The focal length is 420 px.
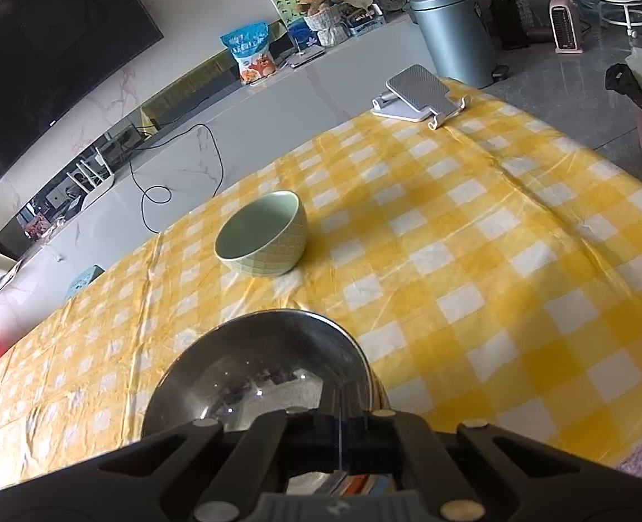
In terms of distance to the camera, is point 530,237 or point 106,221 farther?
point 106,221

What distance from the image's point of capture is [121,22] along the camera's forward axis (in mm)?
1278

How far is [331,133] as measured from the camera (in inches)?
23.18

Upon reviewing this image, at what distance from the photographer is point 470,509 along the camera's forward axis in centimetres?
5.3

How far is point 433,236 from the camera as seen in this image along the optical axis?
0.345m

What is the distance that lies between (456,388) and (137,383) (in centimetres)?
31.7

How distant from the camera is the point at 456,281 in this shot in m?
0.298

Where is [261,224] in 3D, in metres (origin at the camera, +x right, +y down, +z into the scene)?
(-0.061, -0.037, 0.425)

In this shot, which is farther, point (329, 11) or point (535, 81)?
point (329, 11)

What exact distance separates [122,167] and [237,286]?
1451 millimetres

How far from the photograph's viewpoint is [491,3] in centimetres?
142.0

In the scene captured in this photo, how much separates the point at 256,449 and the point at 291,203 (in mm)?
339

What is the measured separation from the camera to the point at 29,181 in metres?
1.604

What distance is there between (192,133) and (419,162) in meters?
1.245

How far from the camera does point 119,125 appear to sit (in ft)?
5.279

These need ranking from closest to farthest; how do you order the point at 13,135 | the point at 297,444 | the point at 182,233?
1. the point at 297,444
2. the point at 182,233
3. the point at 13,135

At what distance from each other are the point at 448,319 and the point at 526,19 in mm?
1830

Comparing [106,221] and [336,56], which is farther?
[106,221]

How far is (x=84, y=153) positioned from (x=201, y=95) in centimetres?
59.0

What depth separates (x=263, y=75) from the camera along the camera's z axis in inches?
60.59

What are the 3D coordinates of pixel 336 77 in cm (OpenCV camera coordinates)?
(5.0, -68.5, 146.4)

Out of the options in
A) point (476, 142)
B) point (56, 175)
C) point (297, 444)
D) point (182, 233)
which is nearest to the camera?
point (297, 444)

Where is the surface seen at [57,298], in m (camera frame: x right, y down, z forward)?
(-1.240, 0.154, 1.687)
